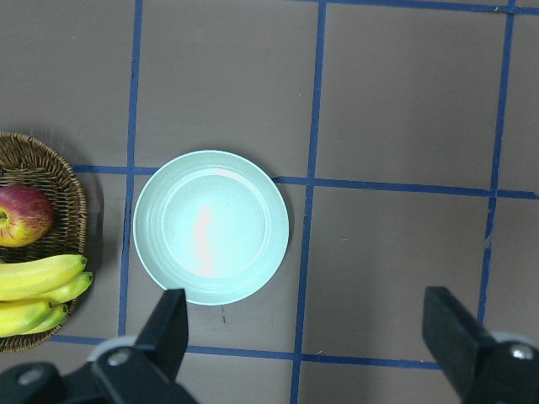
[request] What's the horizontal offset of the plate at [210, 219] from the tool tip in this view? Roughly is fine.
[reply] left 11 cm
[request] In the direction the gripper is pointing, how far off is the plate at [210, 219]? Roughly is fine.
[reply] 35 cm
